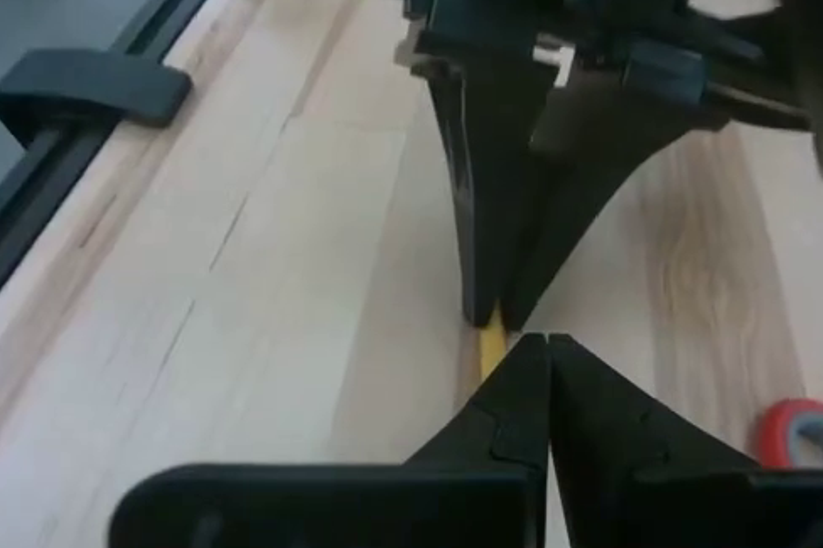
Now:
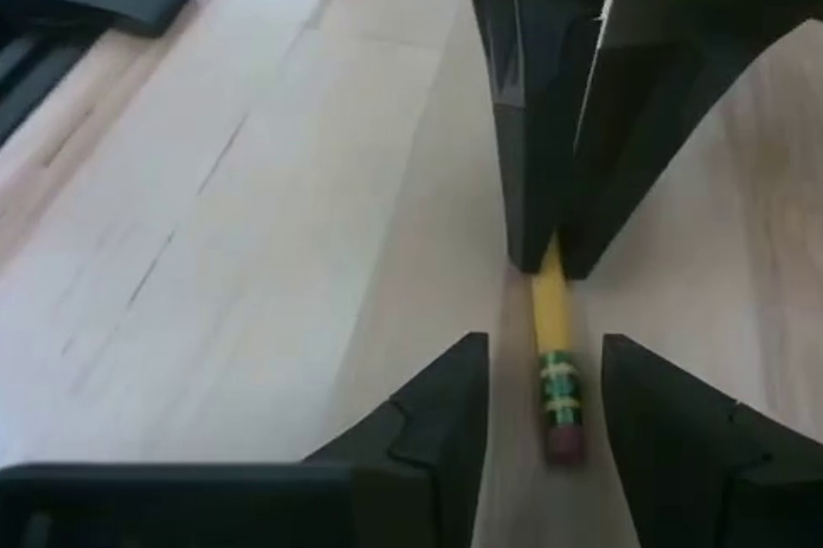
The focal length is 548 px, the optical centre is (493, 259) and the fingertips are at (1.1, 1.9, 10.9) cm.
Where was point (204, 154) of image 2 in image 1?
[214, 232]
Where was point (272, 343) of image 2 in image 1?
[281, 390]
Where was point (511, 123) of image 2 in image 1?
[466, 218]
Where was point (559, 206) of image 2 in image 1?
[498, 277]
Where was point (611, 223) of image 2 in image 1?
[540, 286]
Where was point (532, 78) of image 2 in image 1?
[478, 191]
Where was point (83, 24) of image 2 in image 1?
[100, 116]
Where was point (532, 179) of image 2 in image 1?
[479, 259]
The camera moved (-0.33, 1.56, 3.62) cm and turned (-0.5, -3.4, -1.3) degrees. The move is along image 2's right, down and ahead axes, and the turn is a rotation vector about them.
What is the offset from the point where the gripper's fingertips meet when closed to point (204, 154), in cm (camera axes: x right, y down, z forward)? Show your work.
In image 1: (214, 232)
Lens distortion: small
Without the rotation = (214, 232) rotated by (0.5, 3.4, 1.3) degrees = (254, 222)
Shift in y = 222 - 154 = 68 px
Pixels from centre = 222 - 259 = -37 px
Depth = (focal length * move down - pixels from centre * move ahead) / shift = (548 * 1.56 - (-37) * 3.62) / 68 = (854.88 - (-133.94)) / 68 = 988.82 / 68 = 14.5 cm
Right of the camera = (x - centre x) * depth / focal length = (204 - 493) * 14.5 / 548 = -7.6 cm
Down from the camera = (y - centre y) * depth / focal length = (154 - 259) * 14.5 / 548 = -2.8 cm
From the fingertips = (right, down, depth) - fingertips = (-7.6, -2.8, 14.5) - (1.1, 1.9, 10.9) = (-8.7, -4.7, 3.6) cm
Is that point where the fingertips would close? no
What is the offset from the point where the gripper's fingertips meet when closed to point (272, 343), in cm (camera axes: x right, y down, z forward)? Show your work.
In image 1: (281, 390)
Lens distortion: small
Without the rotation = (281, 390) rotated by (0.5, 3.4, 1.3) degrees = (315, 378)
Shift in x = 315 - 272 = 43 px
Pixels from centre = 315 - 493 = -178 px
Depth = (focal length * move right - pixels from centre * move ahead) / shift = (548 * (-0.33) - (-178) * 3.62) / 43 = (-180.84 - (-644.36)) / 43 = 463.52 / 43 = 10.8 cm
Right of the camera = (x - centre x) * depth / focal length = (272 - 493) * 10.8 / 548 = -4.4 cm
Down from the camera = (y - centre y) * depth / focal length = (343 - 259) * 10.8 / 548 = 1.7 cm
From the fingertips = (right, down, depth) - fingertips = (-4.4, 1.7, 10.8) - (1.1, 1.9, 10.9) = (-5.5, -0.2, -0.1) cm
Is that point where the fingertips would close? no
